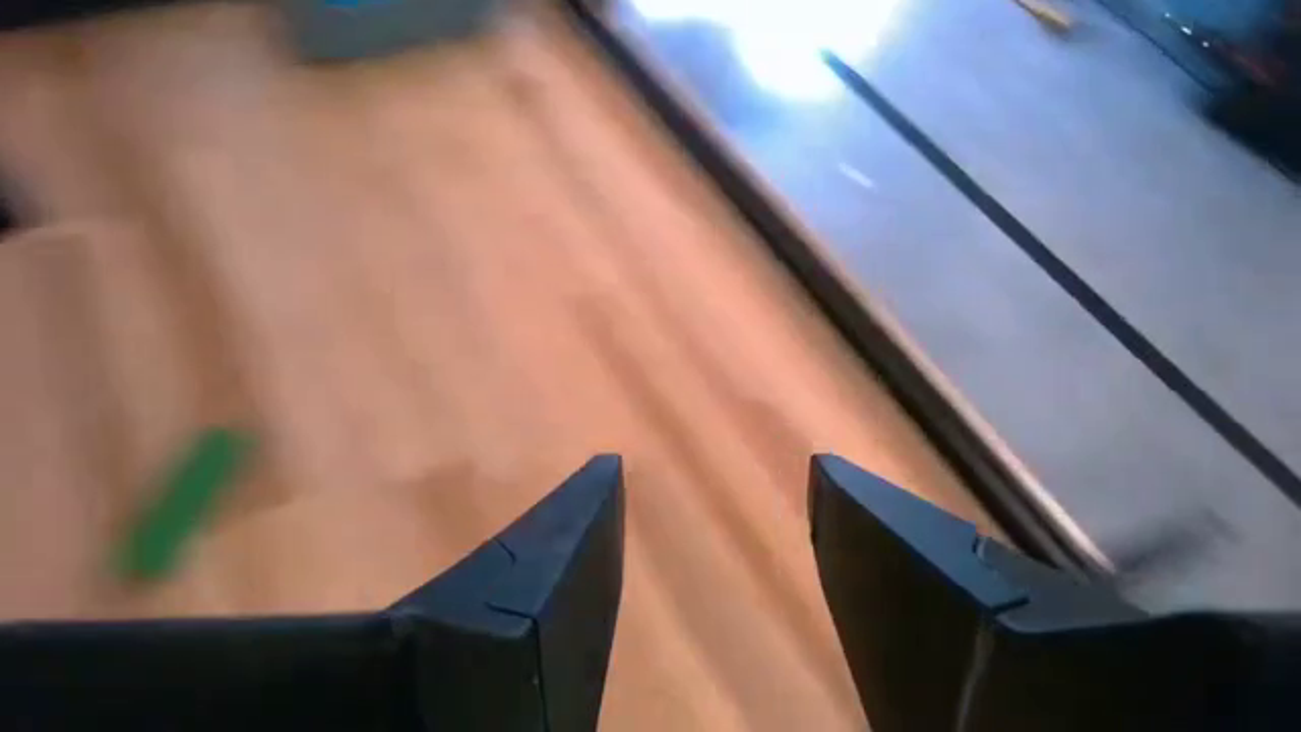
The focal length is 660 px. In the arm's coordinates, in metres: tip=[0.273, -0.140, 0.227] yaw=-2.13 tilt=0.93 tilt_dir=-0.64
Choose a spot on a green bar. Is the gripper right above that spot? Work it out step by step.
Green bar: at (183, 499)
Spot straight below the gripper: (627, 679)
Gap right in the image ≈ -0.220 m
Gap up in the image ≈ 0.073 m
Image right, in the arm's axes = (cos(yaw), sin(yaw)) = (cos(-2.13), sin(-2.13)) = (-0.531, -0.848)
Image up, in the arm's axes = (-sin(yaw), cos(yaw)) = (0.848, -0.531)
Move = gap right · image right + gap up · image up = -0.220 · (-0.531, -0.848) + 0.073 · (0.848, -0.531) = (0.179, 0.148) m
Goal = tip + move = (0.273, -0.140) + (0.179, 0.148) = (0.452, 0.008) m
Length of the move = √(0.179² + 0.148²) = 0.232 m
Lined up (within 0.02 m)? 0.232 ≥ 0.02, so no
